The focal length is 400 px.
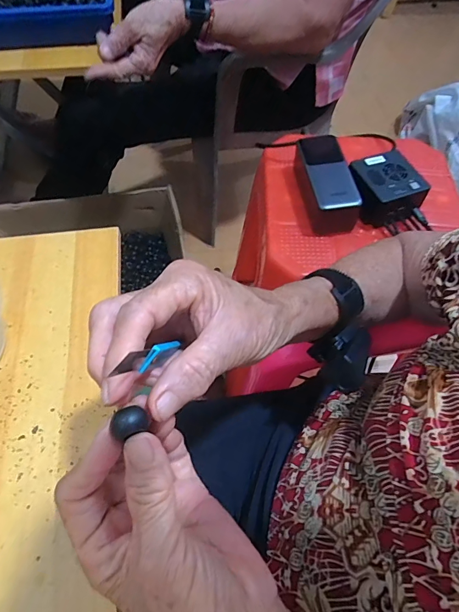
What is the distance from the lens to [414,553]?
0.762 feet

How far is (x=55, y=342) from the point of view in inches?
15.26

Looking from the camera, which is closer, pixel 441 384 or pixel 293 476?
pixel 441 384

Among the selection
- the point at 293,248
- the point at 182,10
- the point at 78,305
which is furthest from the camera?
the point at 182,10

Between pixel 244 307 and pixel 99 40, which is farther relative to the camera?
pixel 99 40

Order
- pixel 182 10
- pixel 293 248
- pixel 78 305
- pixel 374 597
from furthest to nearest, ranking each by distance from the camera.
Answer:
1. pixel 182 10
2. pixel 293 248
3. pixel 78 305
4. pixel 374 597

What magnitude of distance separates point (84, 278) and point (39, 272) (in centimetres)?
4.9

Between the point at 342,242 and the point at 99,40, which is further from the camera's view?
the point at 99,40

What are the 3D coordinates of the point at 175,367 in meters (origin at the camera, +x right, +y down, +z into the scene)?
(-0.027, 0.031, 0.203)

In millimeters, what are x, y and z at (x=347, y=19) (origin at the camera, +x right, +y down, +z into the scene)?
(205, -496, 685)

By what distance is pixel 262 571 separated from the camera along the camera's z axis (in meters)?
0.208

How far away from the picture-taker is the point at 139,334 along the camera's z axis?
0.195m

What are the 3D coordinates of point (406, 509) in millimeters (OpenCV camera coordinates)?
(110, 126, 246)

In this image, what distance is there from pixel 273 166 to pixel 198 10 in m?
0.237

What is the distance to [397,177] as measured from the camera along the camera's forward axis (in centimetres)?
48.8

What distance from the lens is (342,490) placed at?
300 millimetres

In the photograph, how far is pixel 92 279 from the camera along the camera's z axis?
429mm

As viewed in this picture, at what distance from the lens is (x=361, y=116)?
1.469 metres

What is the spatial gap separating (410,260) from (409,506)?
20.6cm

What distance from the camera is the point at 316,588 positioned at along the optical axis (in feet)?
0.911

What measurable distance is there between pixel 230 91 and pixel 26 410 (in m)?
0.651

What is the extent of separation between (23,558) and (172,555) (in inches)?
7.48

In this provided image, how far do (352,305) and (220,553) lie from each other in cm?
20.3
